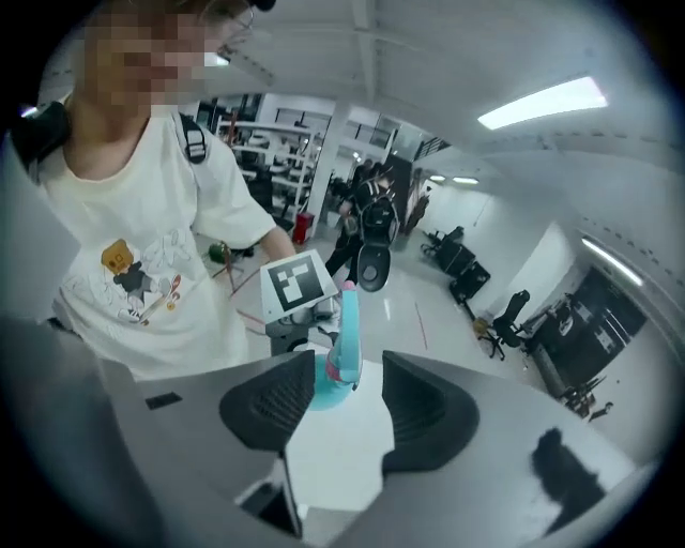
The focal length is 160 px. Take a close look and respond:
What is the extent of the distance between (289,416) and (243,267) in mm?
2552

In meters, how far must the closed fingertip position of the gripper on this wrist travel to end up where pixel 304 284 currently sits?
0.10

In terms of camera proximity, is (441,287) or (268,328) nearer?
(268,328)

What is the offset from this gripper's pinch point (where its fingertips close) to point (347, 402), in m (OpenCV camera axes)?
(0.009, 0.481, 0.464)

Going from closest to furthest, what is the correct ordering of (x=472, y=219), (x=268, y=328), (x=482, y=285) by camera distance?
(x=268, y=328) < (x=482, y=285) < (x=472, y=219)

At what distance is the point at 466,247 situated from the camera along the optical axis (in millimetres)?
3651

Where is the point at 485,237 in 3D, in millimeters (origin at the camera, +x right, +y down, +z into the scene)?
(3320, -914, 3119)

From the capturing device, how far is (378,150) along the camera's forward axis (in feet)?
11.63

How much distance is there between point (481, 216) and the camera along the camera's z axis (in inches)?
131.47

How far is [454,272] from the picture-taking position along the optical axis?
3.73 meters

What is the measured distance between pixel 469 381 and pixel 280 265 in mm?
185

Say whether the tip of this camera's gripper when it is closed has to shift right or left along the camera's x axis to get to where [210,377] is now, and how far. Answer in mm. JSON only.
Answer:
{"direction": "left", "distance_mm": 50}

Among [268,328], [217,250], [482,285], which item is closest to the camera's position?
[268,328]

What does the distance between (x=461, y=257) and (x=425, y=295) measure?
62.81 inches

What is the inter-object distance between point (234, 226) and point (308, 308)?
291 millimetres

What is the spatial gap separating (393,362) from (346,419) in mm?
682

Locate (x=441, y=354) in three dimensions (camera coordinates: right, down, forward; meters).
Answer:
(1.357, 1.143, 1.986)

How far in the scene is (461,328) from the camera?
2619 millimetres

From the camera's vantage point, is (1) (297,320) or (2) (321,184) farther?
(2) (321,184)

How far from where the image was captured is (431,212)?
501.5cm

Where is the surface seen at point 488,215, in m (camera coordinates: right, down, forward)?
(3.498, -1.470, 3.092)

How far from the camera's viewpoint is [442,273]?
371.2 cm

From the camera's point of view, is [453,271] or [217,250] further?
[453,271]

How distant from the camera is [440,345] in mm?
2136

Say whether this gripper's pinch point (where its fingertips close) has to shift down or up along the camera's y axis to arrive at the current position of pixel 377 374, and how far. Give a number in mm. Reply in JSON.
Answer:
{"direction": "down", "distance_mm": 433}

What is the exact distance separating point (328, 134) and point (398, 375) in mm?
3628

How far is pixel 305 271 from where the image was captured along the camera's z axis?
0.19 m
